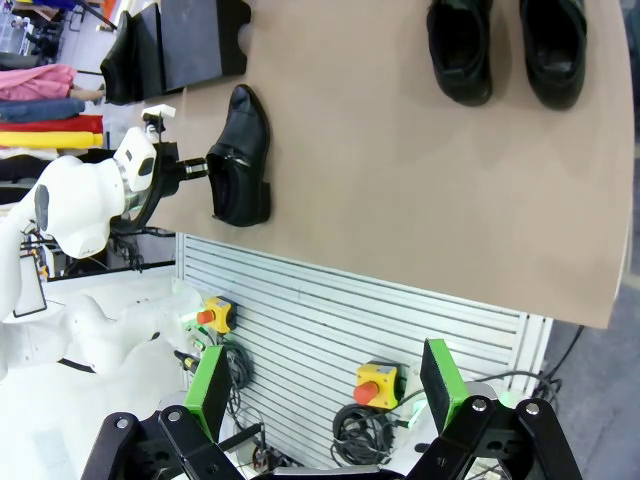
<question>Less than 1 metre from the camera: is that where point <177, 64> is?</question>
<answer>Yes</answer>
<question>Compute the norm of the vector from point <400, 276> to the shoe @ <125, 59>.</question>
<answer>About 0.832 metres</answer>
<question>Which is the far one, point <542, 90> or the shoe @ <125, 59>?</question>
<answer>The shoe @ <125, 59></answer>
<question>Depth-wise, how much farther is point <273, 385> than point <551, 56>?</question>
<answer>About 0.623 metres</answer>
